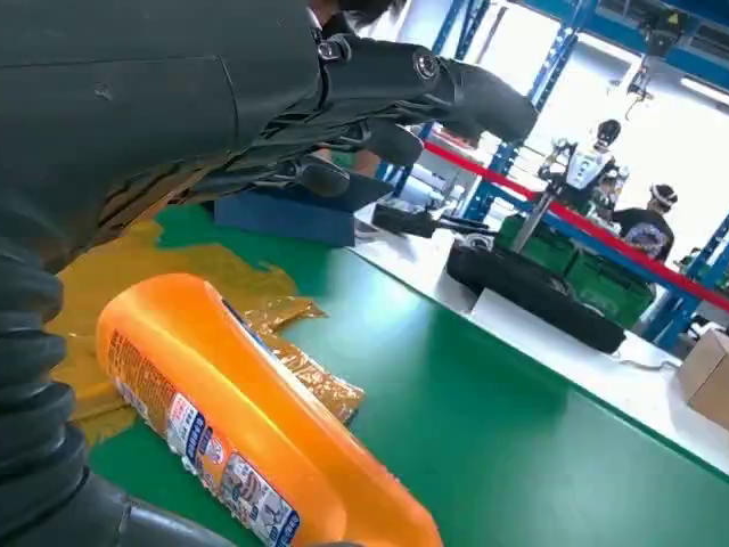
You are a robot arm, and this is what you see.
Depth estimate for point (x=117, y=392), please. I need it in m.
About 0.314 m.
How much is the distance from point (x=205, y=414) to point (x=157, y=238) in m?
About 0.300 m.
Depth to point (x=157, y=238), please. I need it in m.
About 0.513 m.
